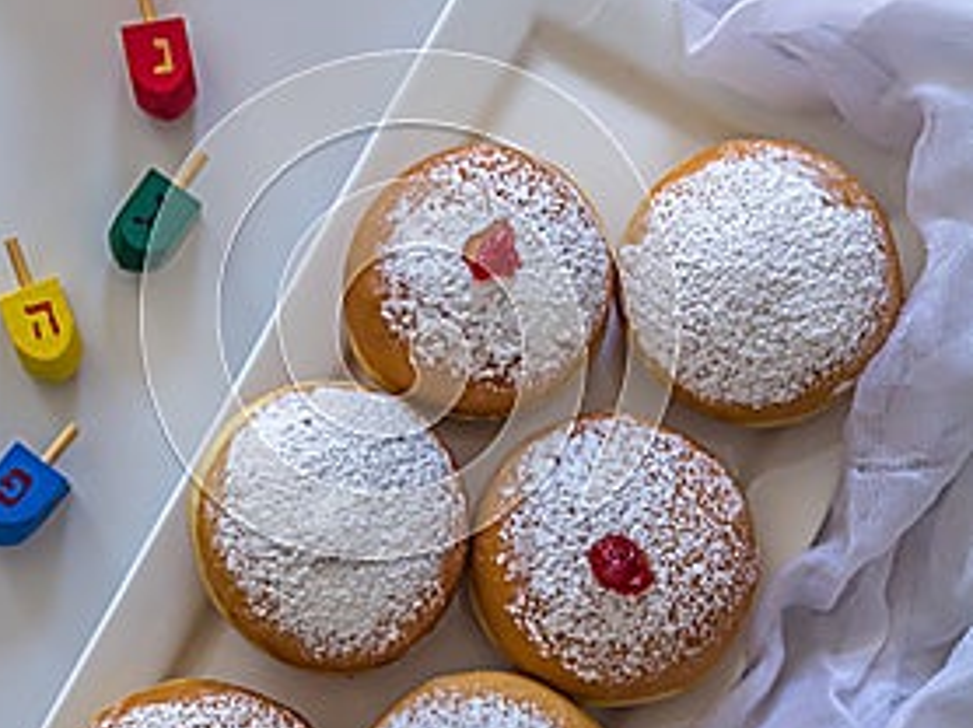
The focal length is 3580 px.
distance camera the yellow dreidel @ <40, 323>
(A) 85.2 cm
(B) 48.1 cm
A
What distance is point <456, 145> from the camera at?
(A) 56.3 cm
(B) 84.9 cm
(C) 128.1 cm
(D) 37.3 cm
B
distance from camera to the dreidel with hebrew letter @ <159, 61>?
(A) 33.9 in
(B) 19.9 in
A
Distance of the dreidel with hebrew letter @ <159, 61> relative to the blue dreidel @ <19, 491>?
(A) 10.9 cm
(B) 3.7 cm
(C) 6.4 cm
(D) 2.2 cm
A
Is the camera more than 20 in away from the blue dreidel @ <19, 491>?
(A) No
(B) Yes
B
